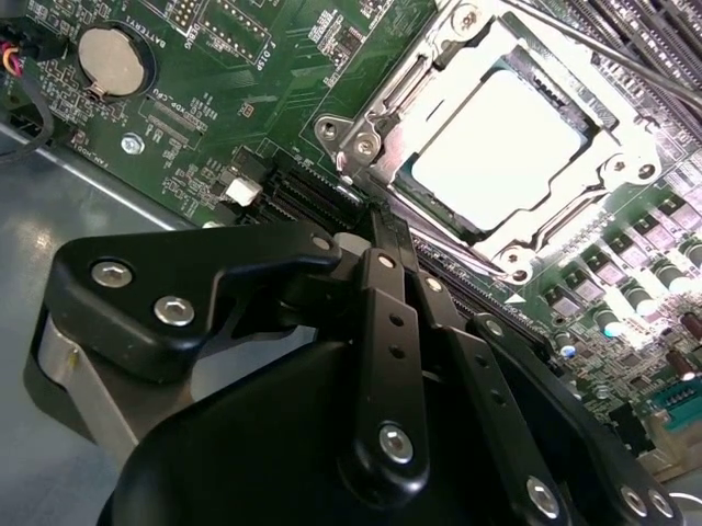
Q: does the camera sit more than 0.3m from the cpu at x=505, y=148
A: No
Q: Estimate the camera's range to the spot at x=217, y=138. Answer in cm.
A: Depth: 15.2cm.
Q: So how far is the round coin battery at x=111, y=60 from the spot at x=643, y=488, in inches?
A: The distance is about 6.9in.
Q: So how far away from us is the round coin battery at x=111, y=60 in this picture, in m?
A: Looks like 0.134m.
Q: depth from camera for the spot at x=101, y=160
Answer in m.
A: I'd say 0.158m.
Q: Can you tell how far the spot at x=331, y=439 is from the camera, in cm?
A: The camera is 6.9cm from the spot at x=331, y=439.
